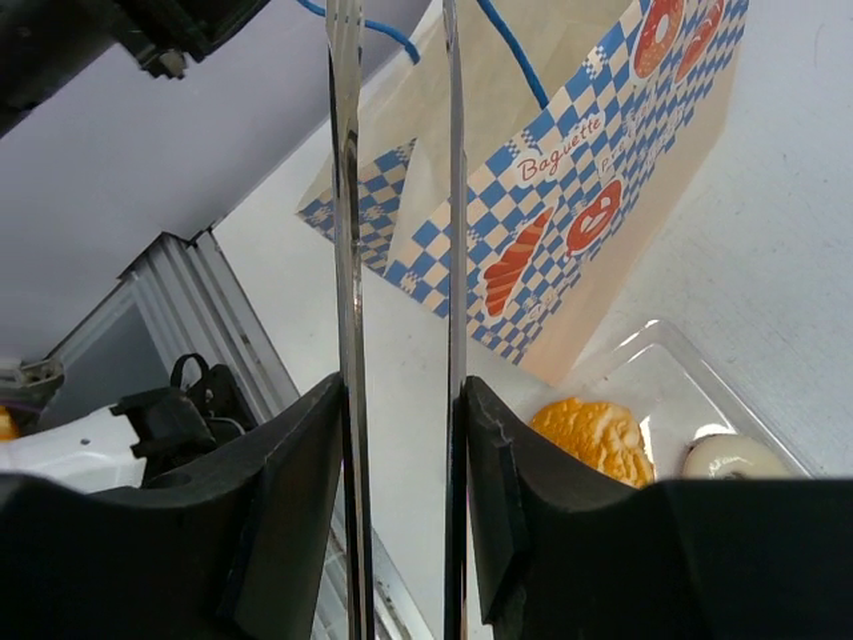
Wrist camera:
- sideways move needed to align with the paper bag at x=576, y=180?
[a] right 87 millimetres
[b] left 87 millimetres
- a
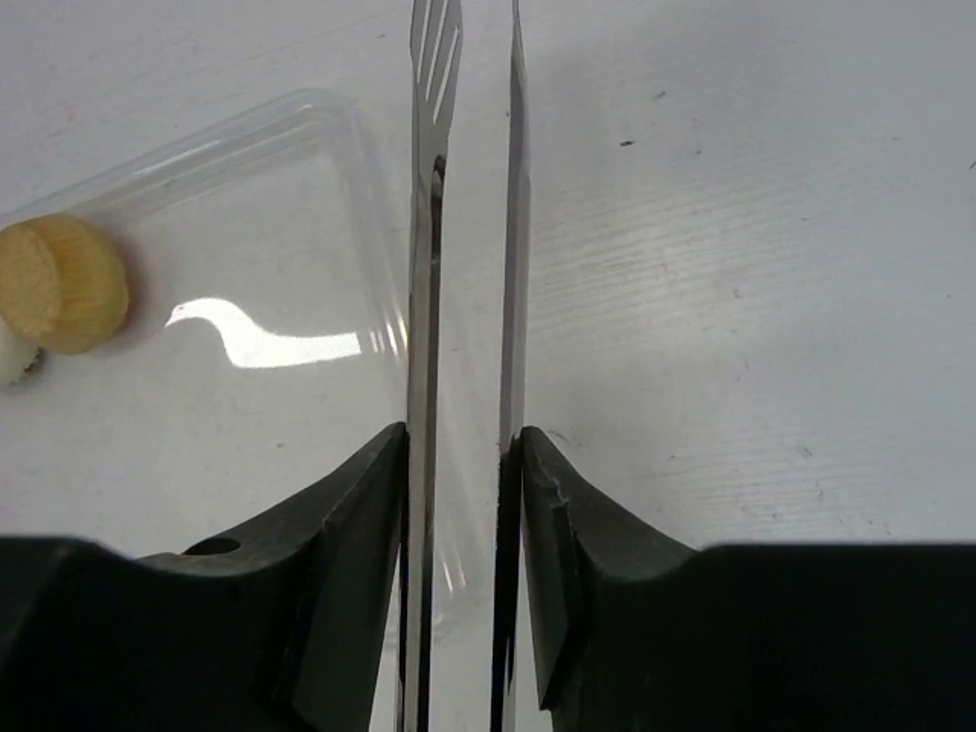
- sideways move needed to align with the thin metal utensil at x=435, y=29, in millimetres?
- left 18 millimetres
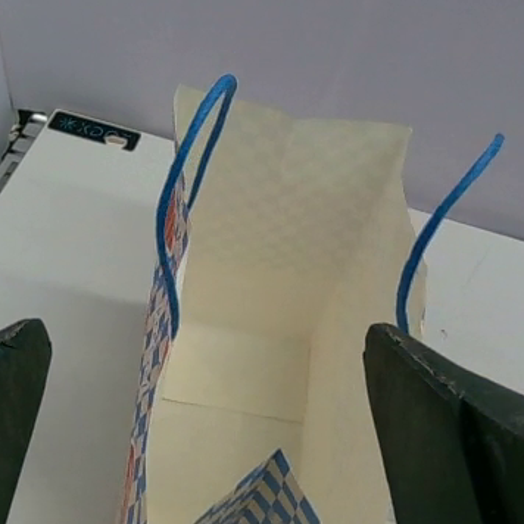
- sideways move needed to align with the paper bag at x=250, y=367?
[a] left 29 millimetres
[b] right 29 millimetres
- b
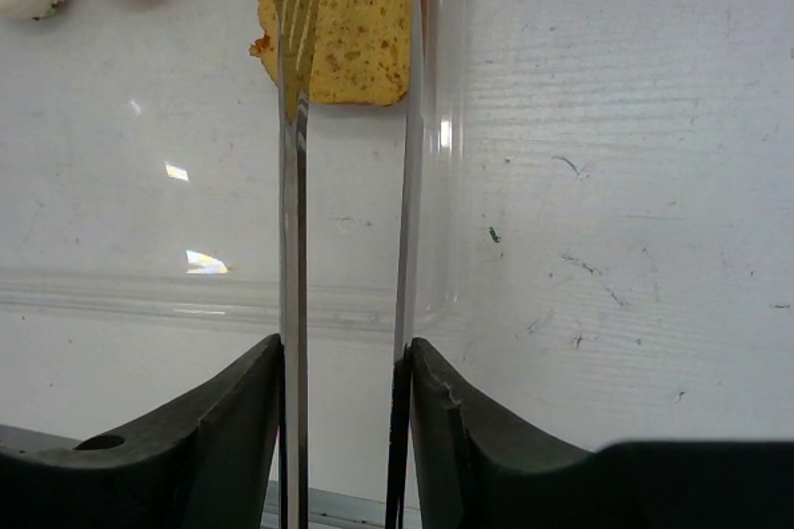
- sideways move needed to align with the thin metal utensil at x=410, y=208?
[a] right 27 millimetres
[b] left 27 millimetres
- a
